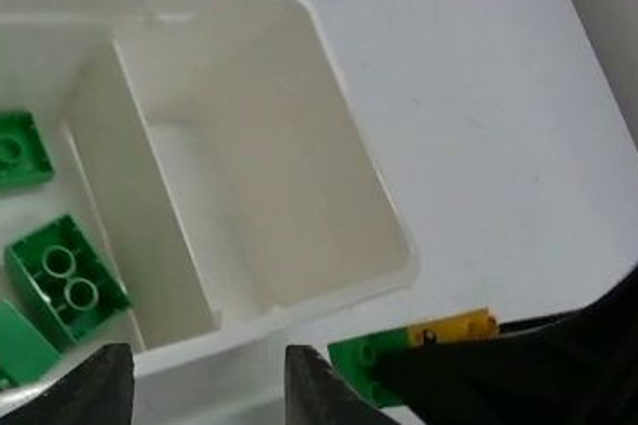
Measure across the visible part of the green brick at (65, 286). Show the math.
Actual size: about 4.7 cm
Opposite edges: (29, 233), (94, 329)
Size in pixels = sqrt((94 - 29)^2 + (329 - 233)^2) = 116 px
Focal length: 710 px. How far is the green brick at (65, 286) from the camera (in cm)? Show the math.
Distance = focal length * actual size / size in pixels = 710 * 4.7 / 116 = 28.8 cm
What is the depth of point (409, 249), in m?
0.295
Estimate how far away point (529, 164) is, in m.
0.539
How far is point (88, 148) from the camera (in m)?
0.317
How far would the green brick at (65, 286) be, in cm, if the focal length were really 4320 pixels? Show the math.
Distance = focal length * actual size / size in pixels = 4320 * 4.7 / 116 = 175.0 cm
